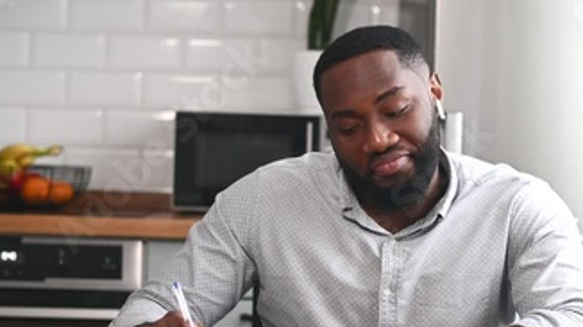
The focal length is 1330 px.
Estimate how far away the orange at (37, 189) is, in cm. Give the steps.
Edges: (21, 190), (49, 190)
True size ≈ 6.9 cm
Size in pixels = 49 − 21 = 28 px
Distance = focal length × true size ÷ size in pixels = 1330 × 6.9 ÷ 28 = 327.8 cm
